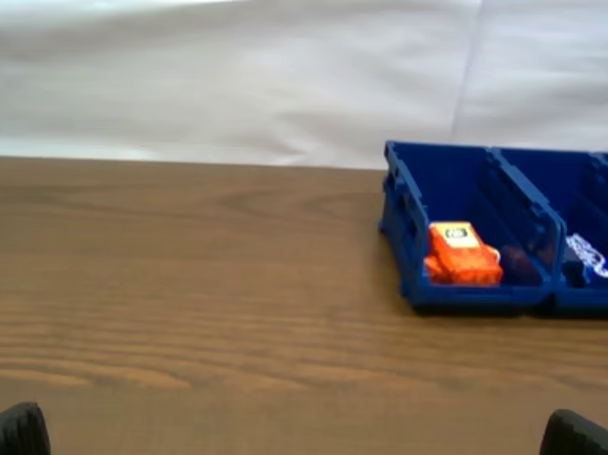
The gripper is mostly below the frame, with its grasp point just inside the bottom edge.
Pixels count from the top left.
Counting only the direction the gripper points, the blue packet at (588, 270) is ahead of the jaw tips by 0.292 m.
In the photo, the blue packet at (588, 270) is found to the right of the gripper.
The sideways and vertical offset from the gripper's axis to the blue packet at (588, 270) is 0.218 m to the right and 0.117 m down.
